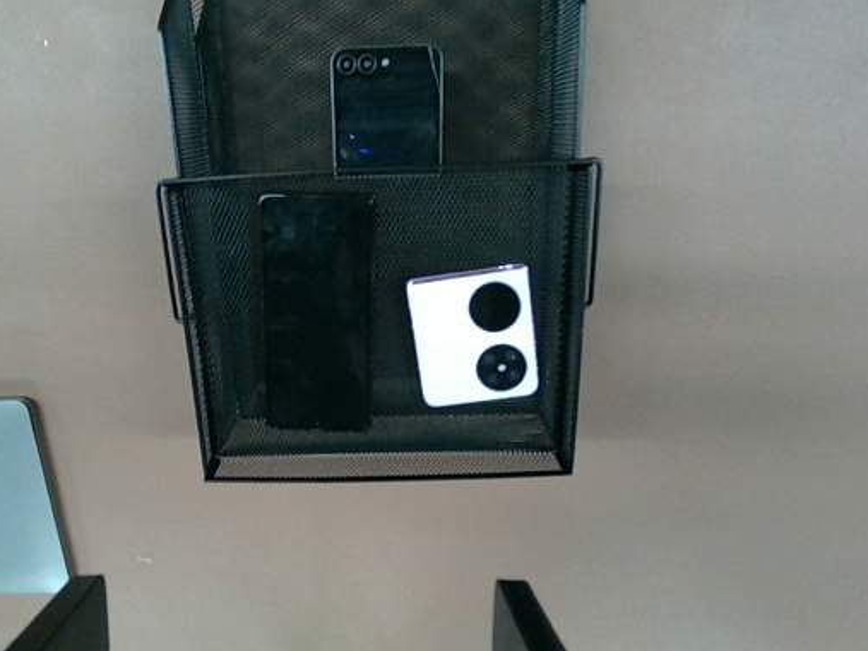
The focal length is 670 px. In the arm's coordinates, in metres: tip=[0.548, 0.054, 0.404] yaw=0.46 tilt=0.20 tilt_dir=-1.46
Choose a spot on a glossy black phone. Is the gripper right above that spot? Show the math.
Glossy black phone: at (317, 233)
Spot straight below the gripper: (358, 317)
Offset right in the picture: about -0.025 m
Offset up in the picture: about 0.054 m
Picture right, in the arm's axes = (cos(yaw), sin(yaw)) = (cos(0.46), sin(0.46)) = (0.896, 0.444)
Picture up, in the arm's axes = (-sin(yaw), cos(yaw)) = (-0.444, 0.896)
Move = offset right * picture right + offset up * picture up = -0.025 * (0.896, 0.444) + 0.054 * (-0.444, 0.896) = (-0.046, 0.037) m
New position = tip + move = (0.548, 0.054) + (-0.046, 0.037) = (0.502, 0.091) m
Length of the move = sqrt((-0.046)^2 + 0.037^2) = 0.059 m
Lined up (within 0.02 m)? 0.059 >= 0.02, so no
